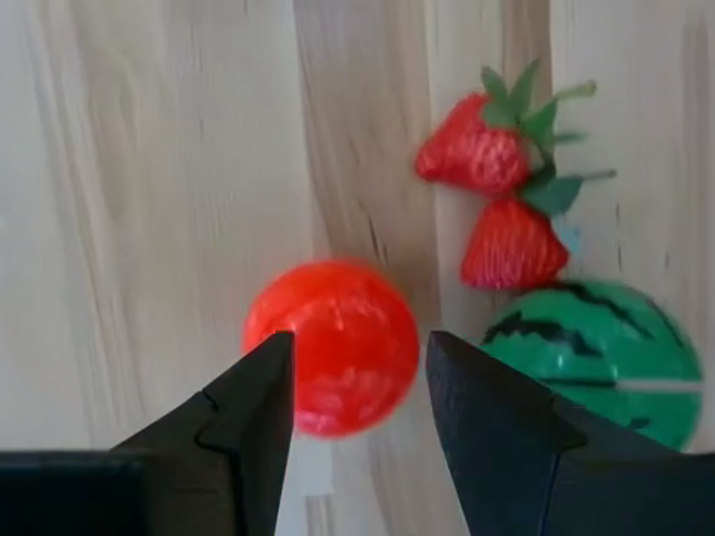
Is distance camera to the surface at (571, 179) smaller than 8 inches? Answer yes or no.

yes

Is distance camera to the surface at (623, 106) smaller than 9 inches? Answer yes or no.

yes

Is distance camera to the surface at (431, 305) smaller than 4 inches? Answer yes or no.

no

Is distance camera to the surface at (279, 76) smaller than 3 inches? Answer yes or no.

no

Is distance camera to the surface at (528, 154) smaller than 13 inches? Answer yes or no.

yes

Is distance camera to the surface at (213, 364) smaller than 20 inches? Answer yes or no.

yes

